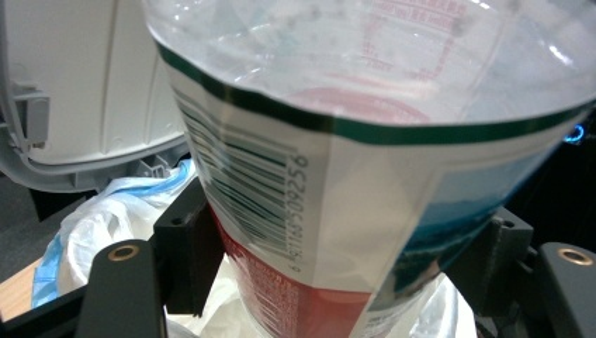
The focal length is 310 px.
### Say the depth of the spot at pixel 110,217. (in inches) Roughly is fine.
7

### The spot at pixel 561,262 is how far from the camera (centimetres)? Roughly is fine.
6

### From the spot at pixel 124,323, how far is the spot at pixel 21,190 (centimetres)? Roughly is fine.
230

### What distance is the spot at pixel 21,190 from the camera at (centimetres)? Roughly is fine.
174

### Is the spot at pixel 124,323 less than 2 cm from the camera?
No.

